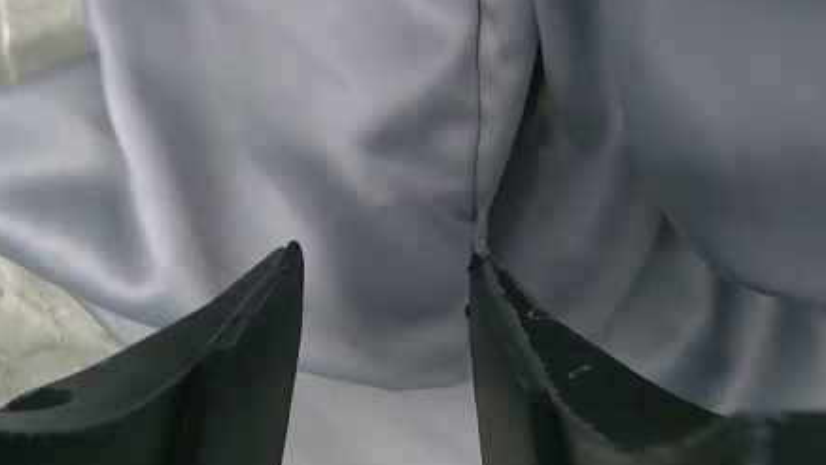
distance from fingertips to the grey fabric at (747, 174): 7.5 cm.
